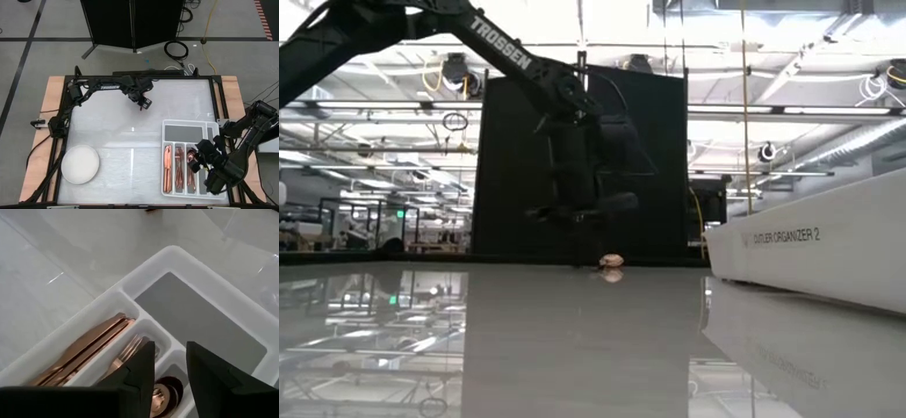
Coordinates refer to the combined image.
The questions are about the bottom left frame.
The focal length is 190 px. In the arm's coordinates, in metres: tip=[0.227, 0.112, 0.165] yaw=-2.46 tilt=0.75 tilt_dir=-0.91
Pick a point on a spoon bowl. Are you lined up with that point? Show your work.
Spoon bowl: at (166, 389)
Where the gripper would land if lowered straight down: (157, 372)
Error right in the picture: about 0.009 m
Error up in the picture: about -0.023 m
Picture right, in the arm's axes = (cos(yaw), sin(yaw)) = (cos(-2.46), sin(-2.46)) = (-0.777, -0.630)
Picture up, in the arm's axes = (-sin(yaw), cos(yaw)) = (0.630, -0.777)
Move = error right * picture right + error up * picture up = 0.009 * (-0.777, -0.630) + (-0.023) * (0.630, -0.777) = (-0.021, 0.012) m
Goal = tip + move = (0.227, 0.112) + (-0.021, 0.012) = (0.206, 0.124) m
Length of the move = sqrt((-0.021)^2 + 0.012^2) = 0.024 m
Lined up (within 0.02 m)? 0.024 >= 0.02, so no
